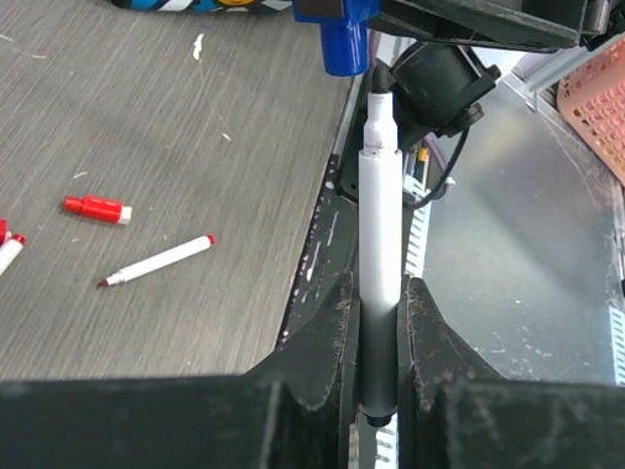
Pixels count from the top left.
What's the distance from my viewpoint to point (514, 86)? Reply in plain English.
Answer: The camera is 30.9 inches from point (514, 86).
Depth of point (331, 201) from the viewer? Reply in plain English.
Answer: Depth: 19.9 inches.
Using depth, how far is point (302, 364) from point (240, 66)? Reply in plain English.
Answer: They're about 18.2 inches apart.
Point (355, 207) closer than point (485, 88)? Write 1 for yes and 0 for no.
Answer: 0
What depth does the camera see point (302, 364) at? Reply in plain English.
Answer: Roughly 3.3 inches from the viewpoint.
